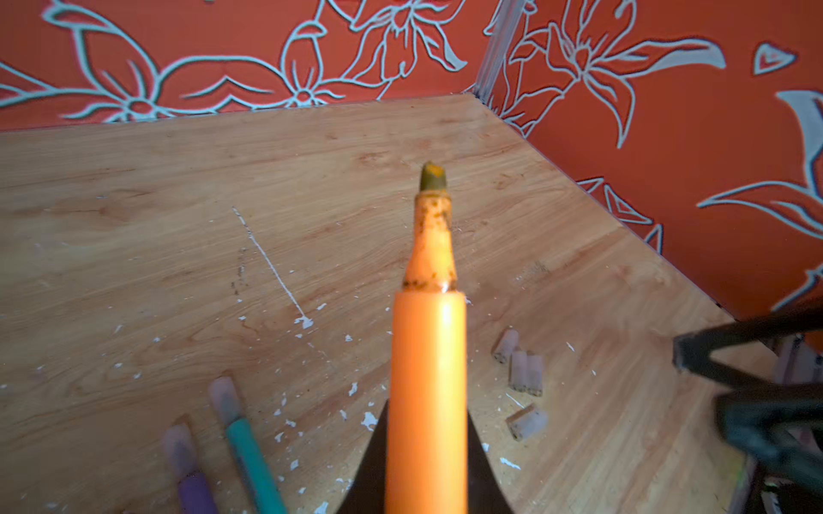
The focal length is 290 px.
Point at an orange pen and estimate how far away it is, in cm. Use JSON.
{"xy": [427, 486], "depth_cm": 4.7}
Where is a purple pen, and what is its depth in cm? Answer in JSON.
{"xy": [178, 443], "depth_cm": 20.9}
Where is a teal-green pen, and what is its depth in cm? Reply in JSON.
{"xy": [258, 480], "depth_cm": 20.1}
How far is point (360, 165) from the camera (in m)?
0.450
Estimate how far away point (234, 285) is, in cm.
29.1
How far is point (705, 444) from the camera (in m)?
0.306
